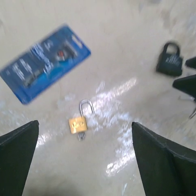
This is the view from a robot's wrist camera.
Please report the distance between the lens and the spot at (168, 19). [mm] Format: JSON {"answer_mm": 424}
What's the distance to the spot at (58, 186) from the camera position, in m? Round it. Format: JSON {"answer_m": 0.32}
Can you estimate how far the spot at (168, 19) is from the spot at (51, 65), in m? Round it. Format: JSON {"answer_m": 0.33}
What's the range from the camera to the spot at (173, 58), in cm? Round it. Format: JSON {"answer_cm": 37}
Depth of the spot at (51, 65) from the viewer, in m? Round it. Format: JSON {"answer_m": 0.34}
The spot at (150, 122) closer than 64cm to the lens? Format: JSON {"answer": true}
